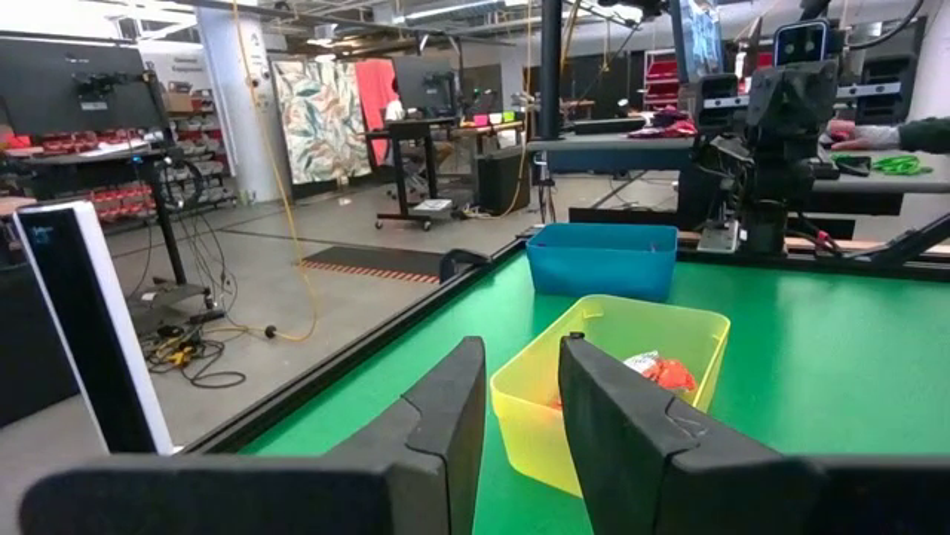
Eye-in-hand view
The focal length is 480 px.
- Sideways distance, fingertips to the yellow bin seen at (643, 330)? Answer in a sentence.
- The lateral offset of the yellow bin seen at (643, 330) from the gripper fingertips is 136 mm right.
- Tell me how far into the scene the yellow bin seen at (643, 330) sits, measured from the camera. Answer in a sentence.
- The distance from the camera to the yellow bin seen at (643, 330) is 430 mm.
